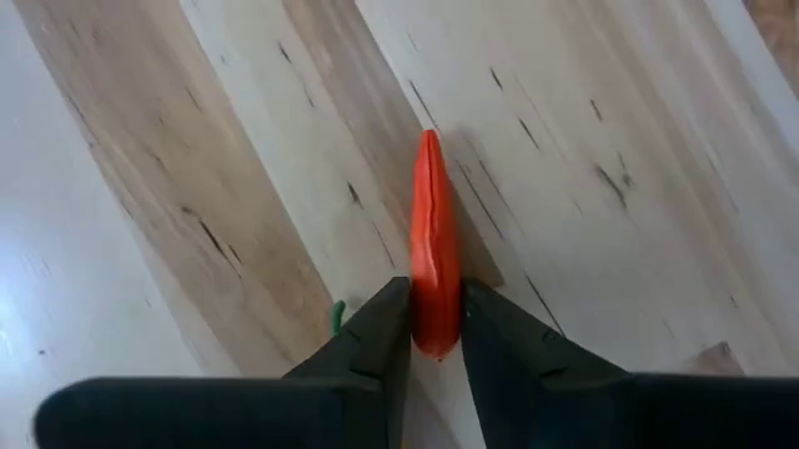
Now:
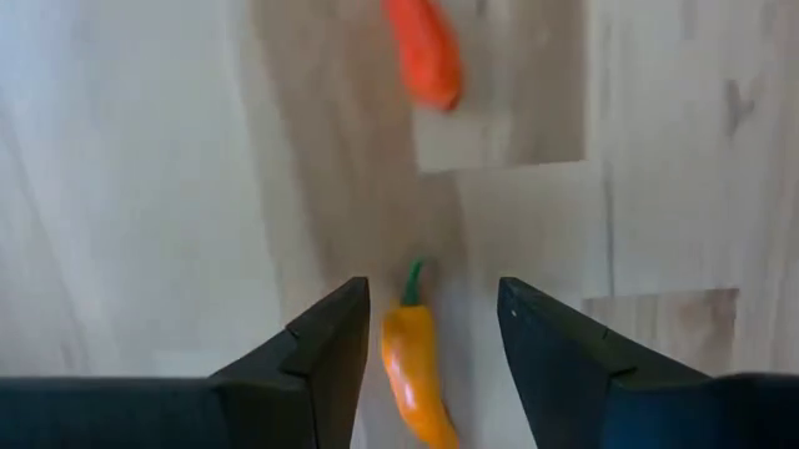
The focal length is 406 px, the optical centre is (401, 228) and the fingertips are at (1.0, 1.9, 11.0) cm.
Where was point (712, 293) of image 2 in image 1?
[704, 355]
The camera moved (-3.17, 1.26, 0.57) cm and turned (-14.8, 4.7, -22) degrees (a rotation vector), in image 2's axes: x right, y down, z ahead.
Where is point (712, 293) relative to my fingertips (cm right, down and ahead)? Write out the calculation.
Same point in image 1: (704, 355)
Lens distortion: small
Without the rotation = (704, 355) rotated by (14.8, -4.7, 22) degrees = (595, 330)
Parallax in x = 595 − 712 = -117 px
Pixels from centre = 595 − 401 = 194 px
Depth = (focal length × move right − pixels from centre × move ahead) / parallax = (406 × (-3.17) − 194 × 0.57) / (-117) = (-1287.02 − 110.58) / (-117) = -1397.6 / (-117) = 11.9 cm
Right of the camera = (x − centre x) × depth / focal length = (712 − 401) × 11.9 / 406 = 9.1 cm
Down from the camera = (y − centre y) × depth / focal length = (293 − 228) × 11.9 / 406 = 1.9 cm
Offset = (right, down, depth) − fingertips = (9.1, 1.9, 11.9) − (1.0, 1.9, 11.0) = (8.1, 0.0, 0.9) cm
Is that point where the fingertips would close? no
